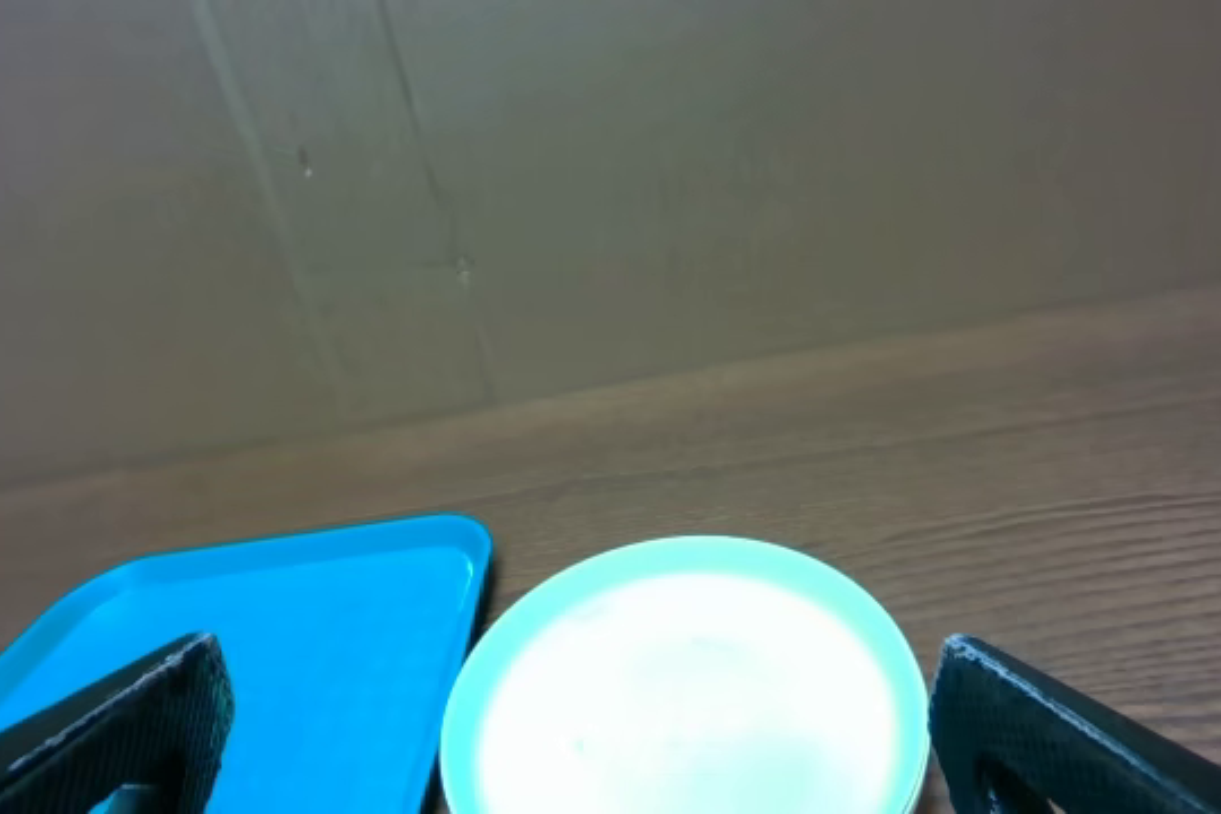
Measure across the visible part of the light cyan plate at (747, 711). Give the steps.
Physical size ~ 18.9 cm
Edge pixels: (460, 674), (921, 674)
Size in pixels = 921 - 460 = 461 px
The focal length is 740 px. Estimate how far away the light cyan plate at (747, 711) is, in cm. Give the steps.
Depth = focal length * physical size / size in pixels = 740 * 18.9 / 461 = 30.3 cm
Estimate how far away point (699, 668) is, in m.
0.324
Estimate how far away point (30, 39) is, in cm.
56.4
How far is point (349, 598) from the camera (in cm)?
43.7
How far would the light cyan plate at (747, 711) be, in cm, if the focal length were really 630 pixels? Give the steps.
Depth = focal length * physical size / size in pixels = 630 * 18.9 / 461 = 25.8 cm
